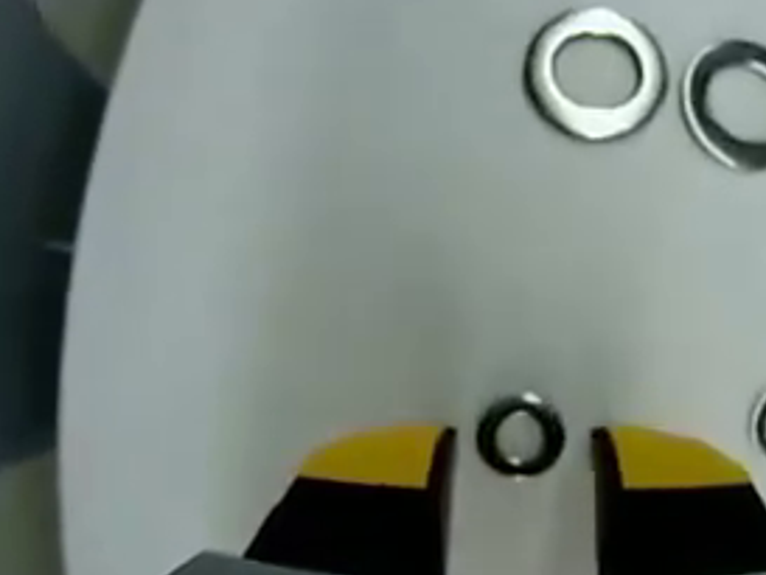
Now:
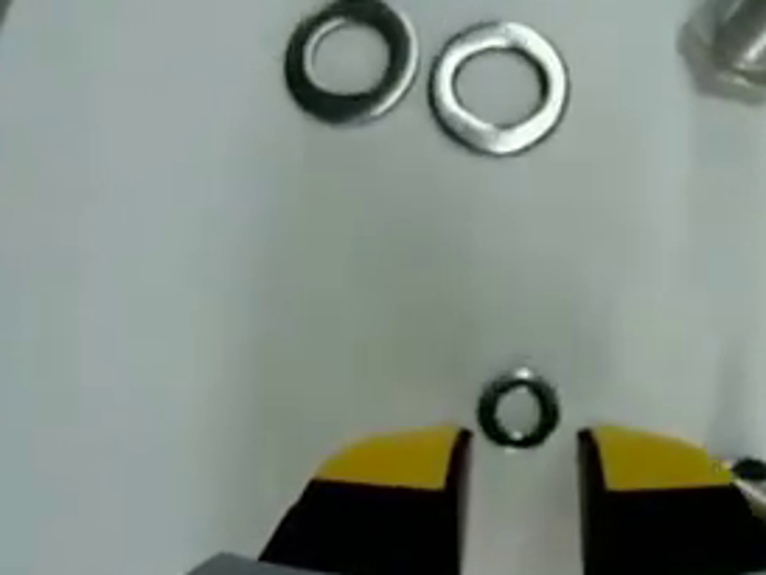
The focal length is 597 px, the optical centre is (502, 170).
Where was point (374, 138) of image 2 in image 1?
[632, 155]
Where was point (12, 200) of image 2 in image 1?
[166, 227]
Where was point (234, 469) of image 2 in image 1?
[484, 519]
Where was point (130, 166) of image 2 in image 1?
[336, 187]
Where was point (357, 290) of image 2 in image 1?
[628, 313]
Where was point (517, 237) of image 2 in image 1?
out of view
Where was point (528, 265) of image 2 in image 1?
out of view
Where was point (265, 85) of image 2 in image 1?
[501, 98]
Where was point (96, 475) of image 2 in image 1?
hidden
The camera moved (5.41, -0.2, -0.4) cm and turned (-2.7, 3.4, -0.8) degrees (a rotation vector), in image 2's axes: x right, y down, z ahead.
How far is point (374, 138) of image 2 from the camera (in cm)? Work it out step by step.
Match in image 1: (632, 155)
Lens distortion: small
Corrected for the turn = (632, 155) rotated by (2.7, -3.4, 0.8) degrees = (596, 129)
Parallax in x = 596 - 374 = 222 px
Pixels from centre = 596 - 502 = 94 px
Depth = (focal length · move right - pixels from centre · move ahead) / parallax = (597 · 5.41 - 94 · (-0.4)) / 222 = (3229.77 - (-37.6)) / 222 = 3267.37 / 222 = 14.7 cm
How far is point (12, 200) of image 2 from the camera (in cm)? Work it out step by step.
Match in image 1: (166, 227)
Lens distortion: too large to triangulate
Depth by eye ≈ 13.7 cm
